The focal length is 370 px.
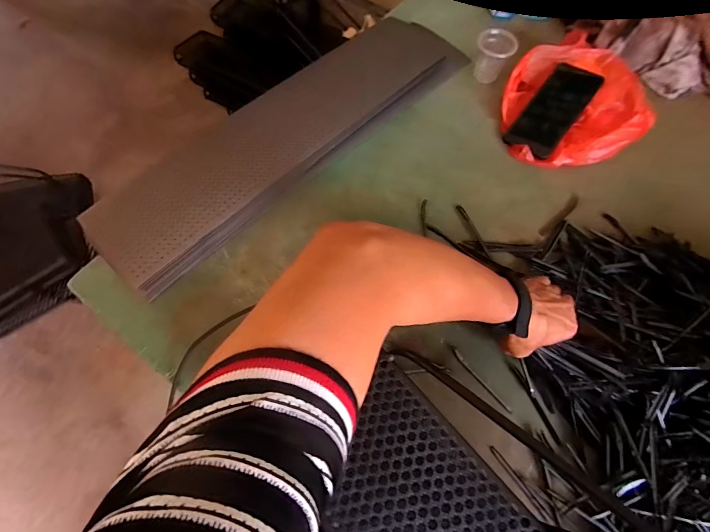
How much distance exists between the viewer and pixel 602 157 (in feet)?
1.865

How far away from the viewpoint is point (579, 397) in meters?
0.432

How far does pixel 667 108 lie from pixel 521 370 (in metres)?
0.545

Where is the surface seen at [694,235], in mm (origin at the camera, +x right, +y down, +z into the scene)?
(481, -44, 528)

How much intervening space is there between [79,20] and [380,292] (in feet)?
6.903

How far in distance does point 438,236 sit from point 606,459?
0.320 meters

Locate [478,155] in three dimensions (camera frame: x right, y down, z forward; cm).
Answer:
(19.4, -17.4, 58.0)

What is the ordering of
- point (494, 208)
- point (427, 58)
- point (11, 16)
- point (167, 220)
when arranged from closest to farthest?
1. point (167, 220)
2. point (494, 208)
3. point (427, 58)
4. point (11, 16)

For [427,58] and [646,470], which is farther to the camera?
[427,58]

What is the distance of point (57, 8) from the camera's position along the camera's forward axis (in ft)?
5.171

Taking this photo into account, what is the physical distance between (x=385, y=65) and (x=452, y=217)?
0.286 m

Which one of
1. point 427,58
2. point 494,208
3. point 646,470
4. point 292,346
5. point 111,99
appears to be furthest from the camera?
point 111,99

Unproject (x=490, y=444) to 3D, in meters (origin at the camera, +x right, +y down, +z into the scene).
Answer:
(0.153, 0.202, 0.423)

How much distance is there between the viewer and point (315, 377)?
156 millimetres

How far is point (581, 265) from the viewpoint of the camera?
49.2cm

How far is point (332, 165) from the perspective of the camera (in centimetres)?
56.0

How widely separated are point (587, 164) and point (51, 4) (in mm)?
2179

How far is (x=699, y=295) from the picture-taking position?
44.4cm

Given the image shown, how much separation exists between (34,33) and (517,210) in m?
2.054

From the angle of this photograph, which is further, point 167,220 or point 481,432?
point 167,220

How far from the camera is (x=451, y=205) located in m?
0.548

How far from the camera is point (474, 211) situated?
1.777 ft

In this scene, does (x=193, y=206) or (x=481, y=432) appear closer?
(x=481, y=432)
